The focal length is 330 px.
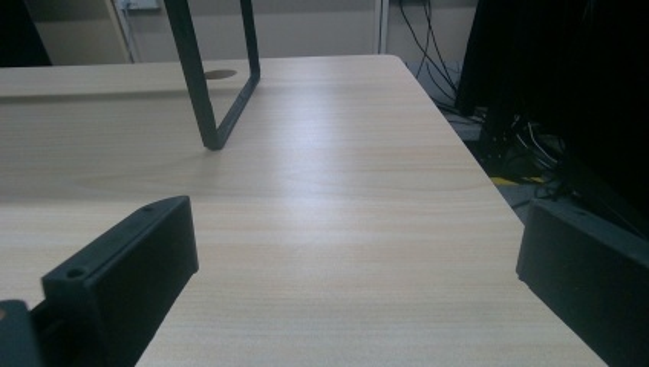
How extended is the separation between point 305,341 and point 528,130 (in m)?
1.480

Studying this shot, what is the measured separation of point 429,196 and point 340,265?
0.076 metres

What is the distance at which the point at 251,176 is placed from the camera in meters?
0.233

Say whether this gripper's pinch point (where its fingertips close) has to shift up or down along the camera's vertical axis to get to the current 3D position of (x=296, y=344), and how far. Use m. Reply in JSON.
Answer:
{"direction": "down", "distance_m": 0.057}

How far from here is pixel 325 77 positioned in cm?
41.4

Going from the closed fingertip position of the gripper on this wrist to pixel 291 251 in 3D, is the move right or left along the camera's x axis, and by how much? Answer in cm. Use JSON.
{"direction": "left", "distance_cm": 2.6}

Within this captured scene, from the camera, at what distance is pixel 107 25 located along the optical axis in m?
1.412

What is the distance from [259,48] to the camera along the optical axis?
4.853 ft

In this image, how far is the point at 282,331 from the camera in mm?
135

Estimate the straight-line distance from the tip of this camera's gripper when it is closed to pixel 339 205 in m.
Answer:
0.088

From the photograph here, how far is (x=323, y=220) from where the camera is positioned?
0.623ft

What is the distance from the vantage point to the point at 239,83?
0.403 m

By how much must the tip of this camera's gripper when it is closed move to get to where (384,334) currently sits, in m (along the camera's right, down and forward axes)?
(0.015, 0.053, 0.019)

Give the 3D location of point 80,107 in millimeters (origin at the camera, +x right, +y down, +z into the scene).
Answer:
(-269, -84, 365)

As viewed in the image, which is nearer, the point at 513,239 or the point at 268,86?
the point at 513,239

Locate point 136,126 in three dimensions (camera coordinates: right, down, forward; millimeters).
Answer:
(-179, -55, 316)

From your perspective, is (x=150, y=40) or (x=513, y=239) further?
(x=150, y=40)

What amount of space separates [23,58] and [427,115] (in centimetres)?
156.7

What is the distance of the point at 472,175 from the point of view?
0.220 meters

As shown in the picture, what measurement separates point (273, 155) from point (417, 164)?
0.108 m

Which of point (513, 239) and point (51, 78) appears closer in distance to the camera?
point (513, 239)

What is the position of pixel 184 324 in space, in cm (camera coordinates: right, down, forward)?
(-5.9, 6.0, 14.0)

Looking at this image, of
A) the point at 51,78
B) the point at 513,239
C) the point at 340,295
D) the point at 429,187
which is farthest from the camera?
the point at 51,78

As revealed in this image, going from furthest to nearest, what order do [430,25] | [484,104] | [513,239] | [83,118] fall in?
[430,25] → [484,104] → [83,118] → [513,239]

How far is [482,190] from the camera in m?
0.206

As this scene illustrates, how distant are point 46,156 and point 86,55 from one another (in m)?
1.581

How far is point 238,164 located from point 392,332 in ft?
0.544
